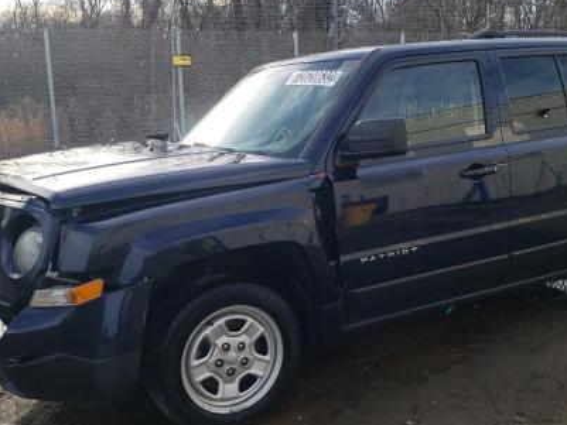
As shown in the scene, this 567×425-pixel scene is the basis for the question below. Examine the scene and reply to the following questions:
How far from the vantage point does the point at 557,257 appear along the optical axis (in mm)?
4520

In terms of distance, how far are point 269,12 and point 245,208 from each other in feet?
65.4

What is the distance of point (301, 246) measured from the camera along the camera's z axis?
346cm

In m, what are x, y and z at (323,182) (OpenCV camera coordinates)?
(0.21, -0.15, 3.54)

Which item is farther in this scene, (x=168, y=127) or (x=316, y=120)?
(x=168, y=127)

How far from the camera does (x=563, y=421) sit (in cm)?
340

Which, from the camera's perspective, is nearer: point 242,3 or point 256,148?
point 256,148

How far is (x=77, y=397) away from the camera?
3.07 metres

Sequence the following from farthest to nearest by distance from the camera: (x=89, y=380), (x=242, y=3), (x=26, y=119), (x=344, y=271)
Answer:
(x=242, y=3)
(x=26, y=119)
(x=344, y=271)
(x=89, y=380)

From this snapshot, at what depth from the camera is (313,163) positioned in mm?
3552

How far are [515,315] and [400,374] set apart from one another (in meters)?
1.37

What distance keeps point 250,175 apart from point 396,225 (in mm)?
886

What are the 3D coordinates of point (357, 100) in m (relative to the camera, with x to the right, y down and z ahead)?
(0.40, -0.61, 3.72)

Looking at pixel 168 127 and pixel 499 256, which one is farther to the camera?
pixel 168 127

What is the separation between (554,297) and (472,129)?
2.01 m

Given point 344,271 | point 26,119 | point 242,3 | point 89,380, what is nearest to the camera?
point 89,380

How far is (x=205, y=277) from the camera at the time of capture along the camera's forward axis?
132 inches

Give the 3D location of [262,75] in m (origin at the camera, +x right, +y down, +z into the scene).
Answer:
(-0.14, -0.93, 4.67)

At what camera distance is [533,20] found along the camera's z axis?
19.5 m

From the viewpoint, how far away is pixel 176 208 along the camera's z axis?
3181 millimetres

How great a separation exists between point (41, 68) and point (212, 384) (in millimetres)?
11416

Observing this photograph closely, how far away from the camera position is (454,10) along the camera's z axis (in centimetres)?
1913

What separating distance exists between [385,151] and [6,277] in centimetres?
193
